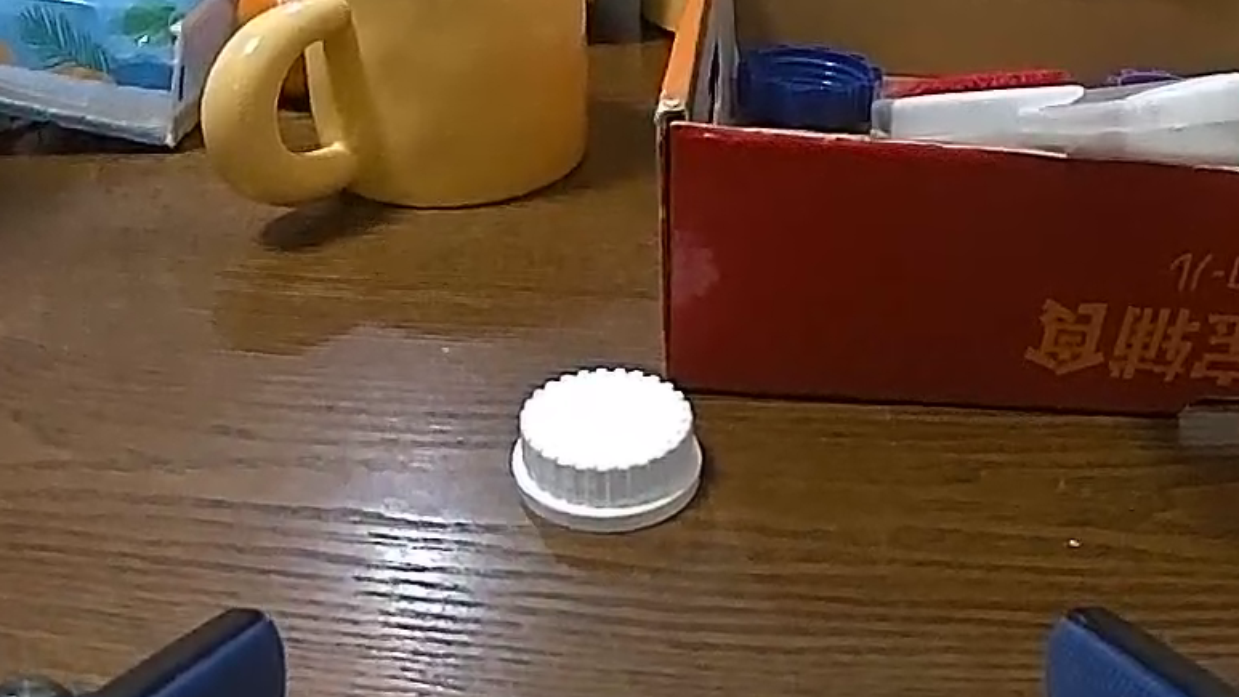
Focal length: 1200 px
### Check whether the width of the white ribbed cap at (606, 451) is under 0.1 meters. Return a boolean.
True

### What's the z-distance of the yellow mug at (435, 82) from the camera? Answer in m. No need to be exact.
Approx. 0.36 meters

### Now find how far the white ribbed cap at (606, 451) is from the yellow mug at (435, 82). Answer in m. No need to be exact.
Approx. 0.16 meters

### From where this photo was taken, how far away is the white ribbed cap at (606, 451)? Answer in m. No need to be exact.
Approx. 0.25 meters

